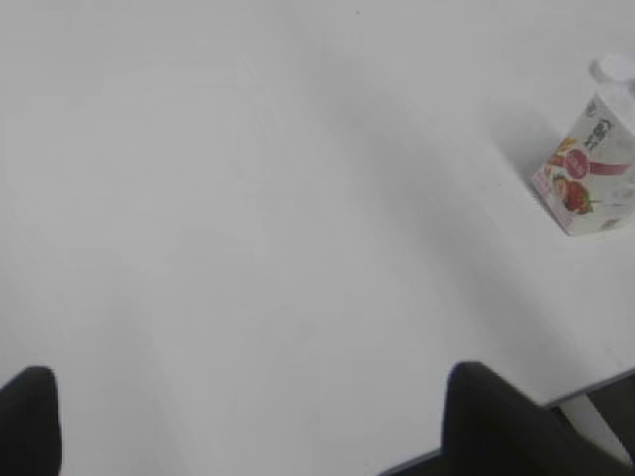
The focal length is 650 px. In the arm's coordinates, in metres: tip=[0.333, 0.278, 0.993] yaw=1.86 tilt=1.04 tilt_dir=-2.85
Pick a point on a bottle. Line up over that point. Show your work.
Bottle: at (598, 170)
Going straight down, the gripper lands: below the picture
Offset right in the picture ≈ 0.219 m
Offset up in the picture ≈ 0.231 m
Picture right, in the arm's axes = (cos(yaw), sin(yaw)) = (cos(1.86), sin(1.86)) = (-0.285, 0.958)
Picture up, in the arm's axes = (-sin(yaw), cos(yaw)) = (-0.958, -0.285)
Move = offset right × picture right + offset up × picture up = 0.219 × (-0.285, 0.958) + 0.231 × (-0.958, -0.285) = (-0.284, 0.144) m
Goal = tip + move = (0.333, 0.278) + (-0.284, 0.144) = (0.049, 0.422) m
Length of the move = √((-0.284)² + 0.144²) = 0.318 m
Lined up already (within 0.02 m)? 0.318 ≥ 0.02, so no
